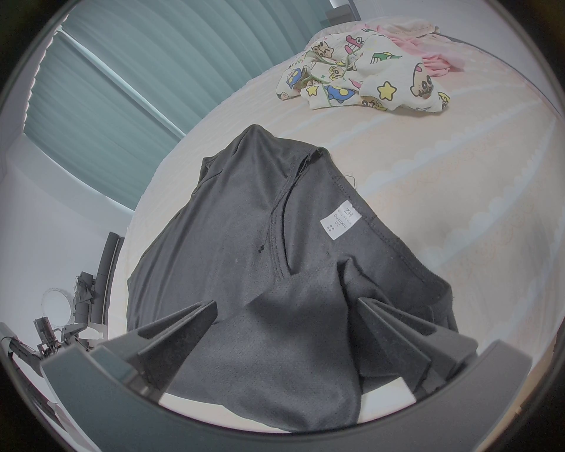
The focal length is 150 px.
distance from camera to the spot at (215, 158) in cm? Return JSON.
Answer: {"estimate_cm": 28}
what depth is the spot at (163, 242) at
Answer in cm. Return JSON.
Answer: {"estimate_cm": 28}
Compared with the spot at (281, 247), is the spot at (371, 233) closer to the camera? Return JSON.
Answer: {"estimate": true}
From the camera's viewpoint, is the spot at (210, 122) closer in than the spot at (291, 215)? Return JSON.
Answer: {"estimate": false}
Need depth of the spot at (333, 133) from the camera. Answer in cm. Return JSON.
Answer: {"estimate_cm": 17}
